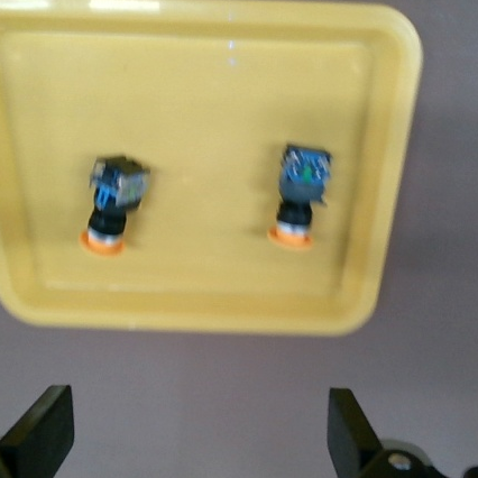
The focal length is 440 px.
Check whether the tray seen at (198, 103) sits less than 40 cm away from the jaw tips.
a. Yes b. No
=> a. Yes
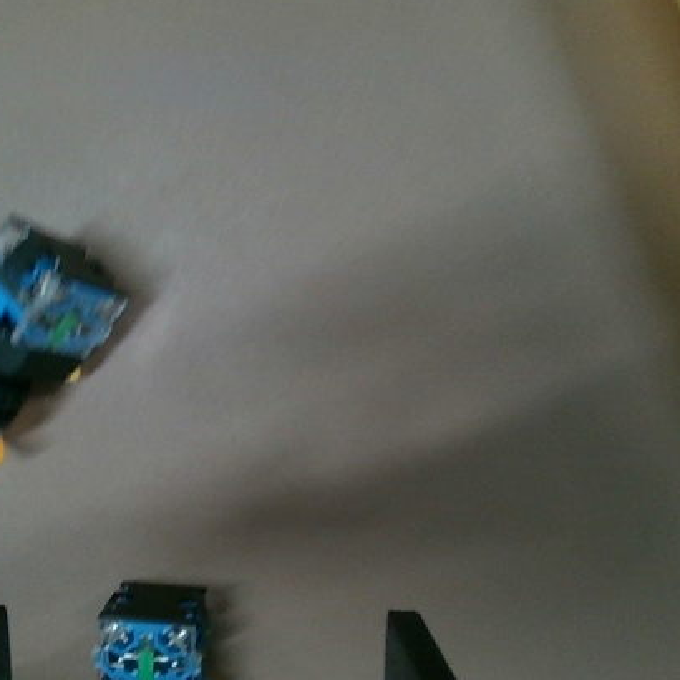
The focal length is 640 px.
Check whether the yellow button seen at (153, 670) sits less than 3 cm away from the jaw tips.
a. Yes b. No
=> b. No
